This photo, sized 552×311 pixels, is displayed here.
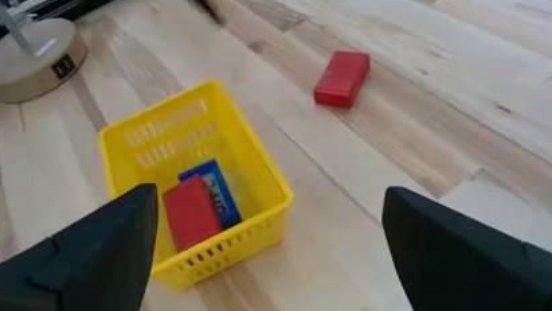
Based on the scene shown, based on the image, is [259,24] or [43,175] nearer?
[43,175]

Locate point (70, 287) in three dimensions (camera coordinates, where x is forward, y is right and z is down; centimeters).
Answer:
(6.0, -2.9, 1.9)

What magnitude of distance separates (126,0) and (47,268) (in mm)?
661

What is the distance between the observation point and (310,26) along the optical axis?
19.70 inches

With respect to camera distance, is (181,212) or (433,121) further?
(433,121)

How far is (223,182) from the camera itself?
354mm

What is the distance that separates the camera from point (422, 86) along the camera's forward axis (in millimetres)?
406

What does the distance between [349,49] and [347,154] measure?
142mm

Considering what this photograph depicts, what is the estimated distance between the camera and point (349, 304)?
292mm

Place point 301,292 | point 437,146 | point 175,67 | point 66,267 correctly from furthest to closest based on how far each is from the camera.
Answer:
point 175,67 > point 437,146 > point 301,292 > point 66,267

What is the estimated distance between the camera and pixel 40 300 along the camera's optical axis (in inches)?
2.11

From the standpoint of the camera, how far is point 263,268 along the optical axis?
0.317 m

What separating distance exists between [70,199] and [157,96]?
5.71 inches

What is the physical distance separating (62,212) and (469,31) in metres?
0.426

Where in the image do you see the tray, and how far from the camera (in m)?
(262, 226), 0.287 m

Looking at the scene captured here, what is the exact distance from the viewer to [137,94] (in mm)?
478

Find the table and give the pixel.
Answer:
[392,133]

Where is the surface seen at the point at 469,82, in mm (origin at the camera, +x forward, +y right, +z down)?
(399, 169, -64)

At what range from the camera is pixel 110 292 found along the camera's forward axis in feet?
0.246
